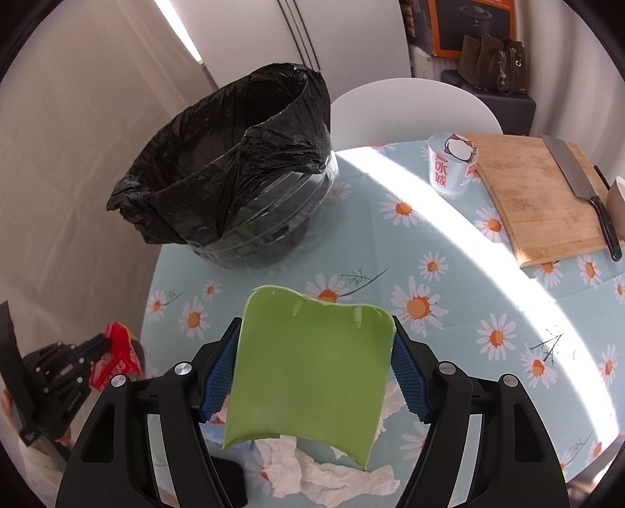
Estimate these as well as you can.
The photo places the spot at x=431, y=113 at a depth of 372 mm.
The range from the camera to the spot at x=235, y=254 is 245 mm.
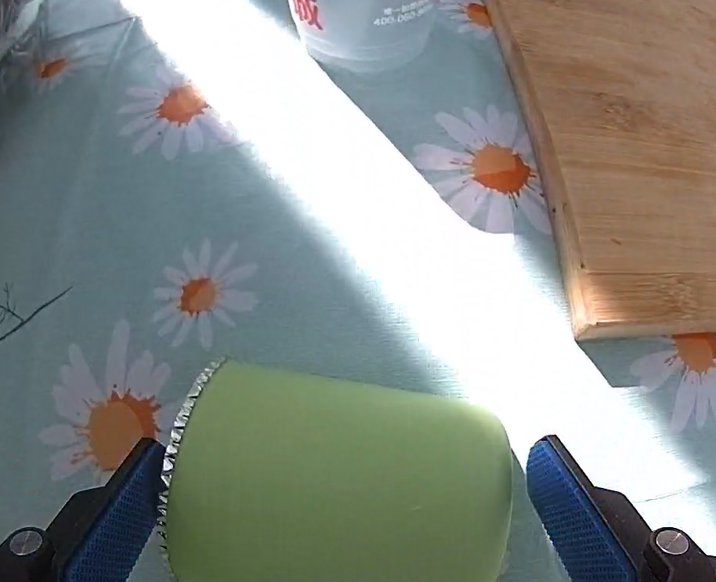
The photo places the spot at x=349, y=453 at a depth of 104 mm.
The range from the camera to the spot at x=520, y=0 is 188 mm.
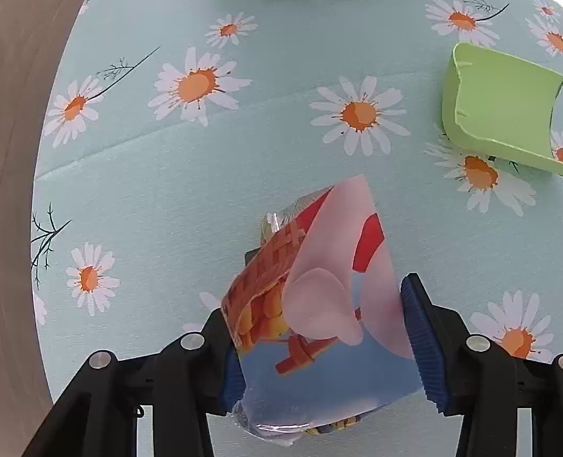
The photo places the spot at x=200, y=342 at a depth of 83 mm.
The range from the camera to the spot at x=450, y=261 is 144 mm.
